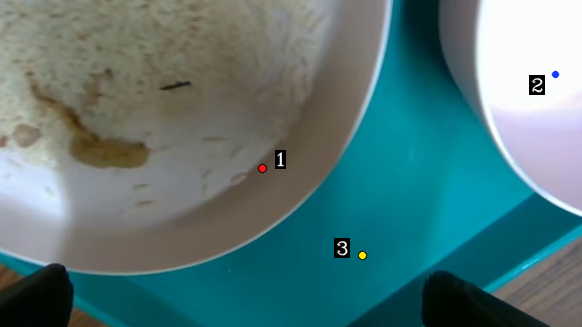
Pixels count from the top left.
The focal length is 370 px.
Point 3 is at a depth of 166 mm.
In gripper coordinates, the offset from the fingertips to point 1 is 6 mm right, 4 mm up and 57 mm forward.
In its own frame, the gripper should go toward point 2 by 108 mm right and 41 mm up.
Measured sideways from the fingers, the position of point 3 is 52 mm right.
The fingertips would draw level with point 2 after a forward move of 56 mm.
